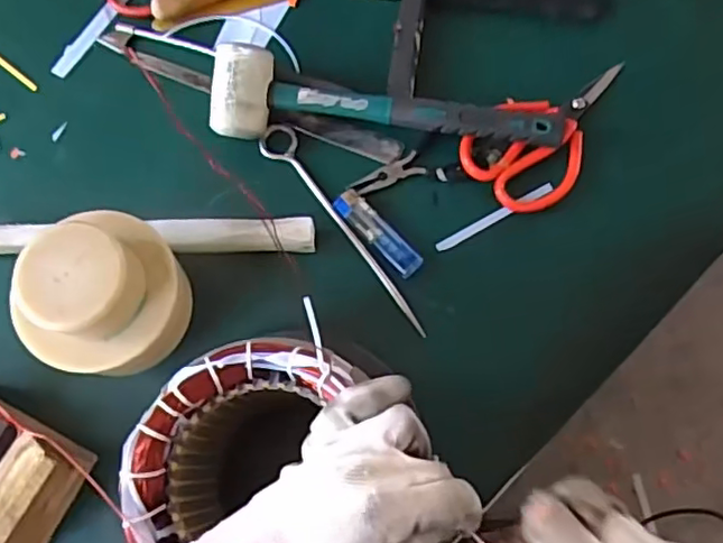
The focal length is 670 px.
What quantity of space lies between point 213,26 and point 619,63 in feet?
1.18

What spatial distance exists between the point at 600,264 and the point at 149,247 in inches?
13.61

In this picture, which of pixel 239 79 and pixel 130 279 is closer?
pixel 130 279

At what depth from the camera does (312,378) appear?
1.198ft

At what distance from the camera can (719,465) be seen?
3.911ft

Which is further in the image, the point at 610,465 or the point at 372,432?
the point at 610,465

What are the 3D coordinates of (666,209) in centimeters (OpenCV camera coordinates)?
(24.0, -4.9, 53.1)

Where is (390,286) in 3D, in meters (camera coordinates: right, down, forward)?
(0.023, 0.012, 0.539)

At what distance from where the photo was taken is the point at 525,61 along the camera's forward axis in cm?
61.1

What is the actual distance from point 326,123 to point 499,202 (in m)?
0.16

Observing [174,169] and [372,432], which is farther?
[174,169]

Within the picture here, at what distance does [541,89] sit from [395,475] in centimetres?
41.9

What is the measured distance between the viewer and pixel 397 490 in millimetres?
308

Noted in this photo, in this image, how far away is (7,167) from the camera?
0.58m

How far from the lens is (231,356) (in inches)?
14.36

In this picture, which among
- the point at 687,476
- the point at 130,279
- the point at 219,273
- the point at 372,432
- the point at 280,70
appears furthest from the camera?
the point at 687,476

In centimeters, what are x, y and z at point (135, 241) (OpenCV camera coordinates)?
(-15.5, -2.0, 46.1)

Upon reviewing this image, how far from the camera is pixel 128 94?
58.5cm

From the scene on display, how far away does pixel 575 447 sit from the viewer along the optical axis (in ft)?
4.04

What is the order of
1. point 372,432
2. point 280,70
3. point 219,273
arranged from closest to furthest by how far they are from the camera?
point 372,432
point 219,273
point 280,70

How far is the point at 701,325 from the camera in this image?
1233 mm

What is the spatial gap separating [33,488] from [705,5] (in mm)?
640

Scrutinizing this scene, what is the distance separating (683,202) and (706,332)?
2.668 feet
